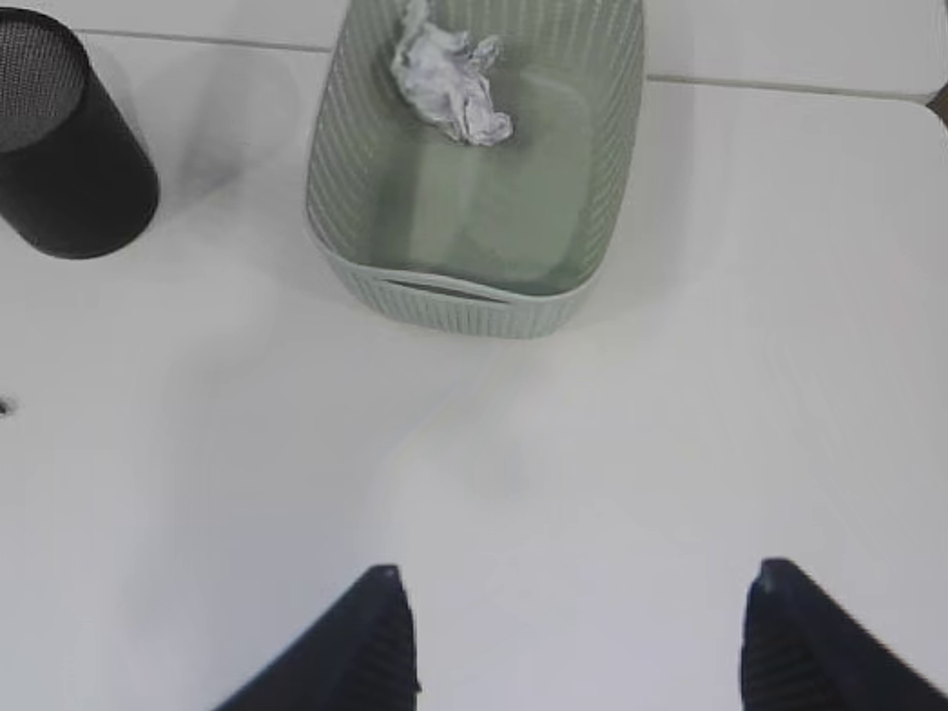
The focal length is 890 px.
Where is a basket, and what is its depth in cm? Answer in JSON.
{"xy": [454, 236], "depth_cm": 52.1}
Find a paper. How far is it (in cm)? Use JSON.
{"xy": [437, 68], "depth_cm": 48.9}
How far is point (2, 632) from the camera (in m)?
0.43
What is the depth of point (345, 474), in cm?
47.3
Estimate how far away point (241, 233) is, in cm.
50.8
